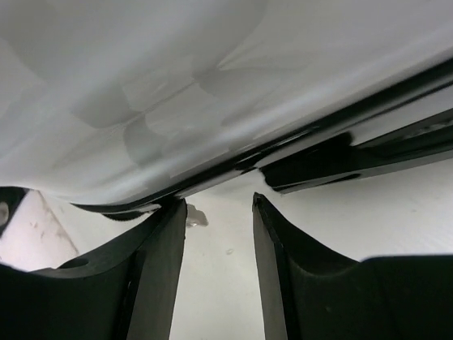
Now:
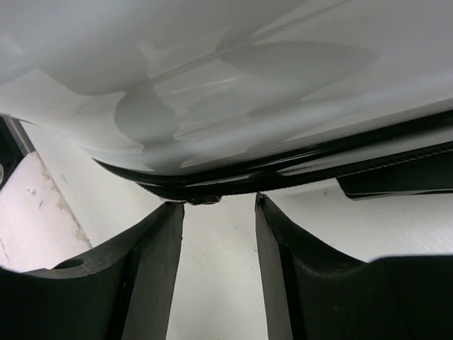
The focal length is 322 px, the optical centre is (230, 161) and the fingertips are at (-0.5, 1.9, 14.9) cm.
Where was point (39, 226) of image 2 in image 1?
[41, 256]
